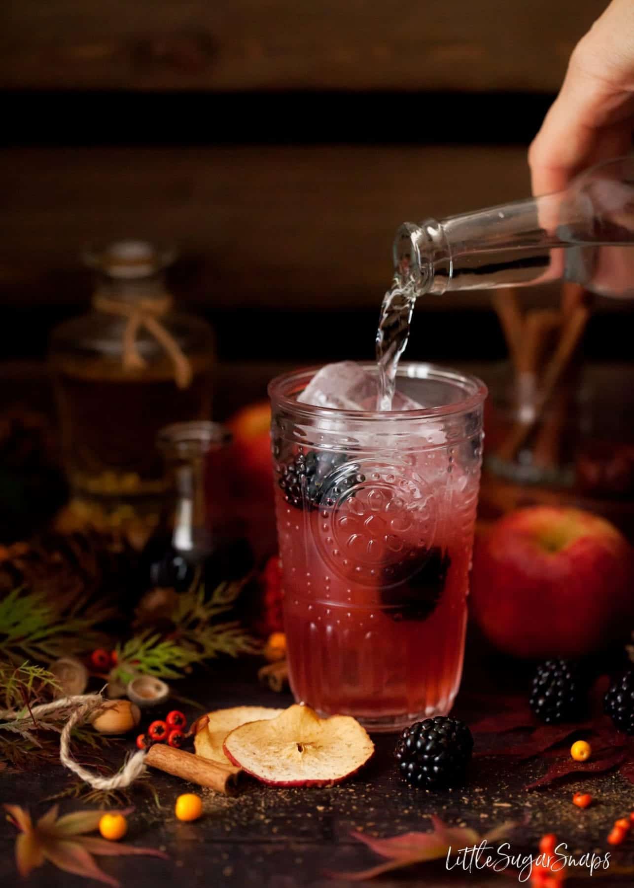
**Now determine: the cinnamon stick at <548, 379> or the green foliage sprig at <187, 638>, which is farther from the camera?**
the cinnamon stick

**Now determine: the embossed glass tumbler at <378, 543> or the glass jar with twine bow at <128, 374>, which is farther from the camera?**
the glass jar with twine bow

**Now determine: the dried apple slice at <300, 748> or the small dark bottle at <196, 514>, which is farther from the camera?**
the small dark bottle

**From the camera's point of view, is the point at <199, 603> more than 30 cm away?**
yes

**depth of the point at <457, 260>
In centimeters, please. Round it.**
roughly 56 cm

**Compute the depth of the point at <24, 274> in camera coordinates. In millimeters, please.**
roughly 852 mm

